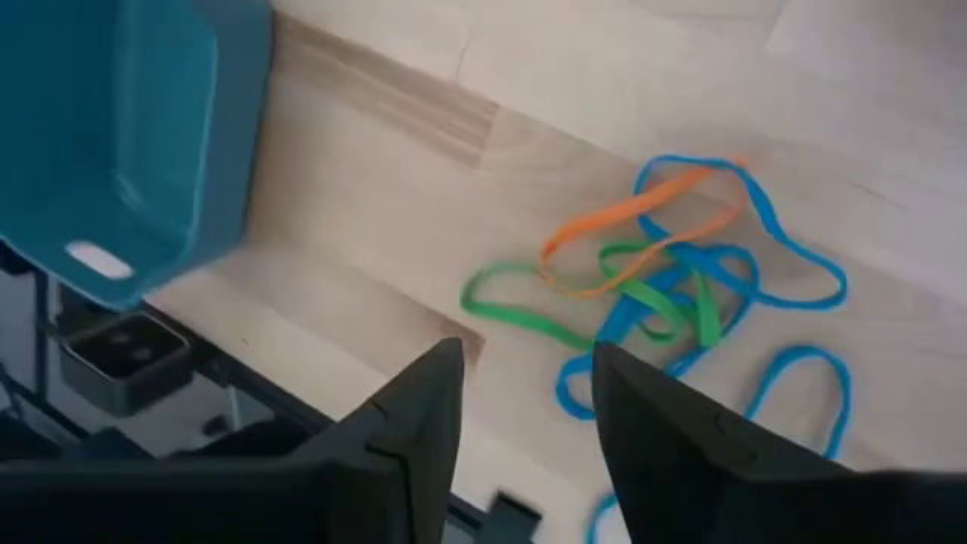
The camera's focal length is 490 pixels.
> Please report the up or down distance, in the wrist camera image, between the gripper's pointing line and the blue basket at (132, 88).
5.8 cm up
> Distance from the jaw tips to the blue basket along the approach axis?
16.4 cm
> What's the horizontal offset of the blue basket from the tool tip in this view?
18.8 cm to the left
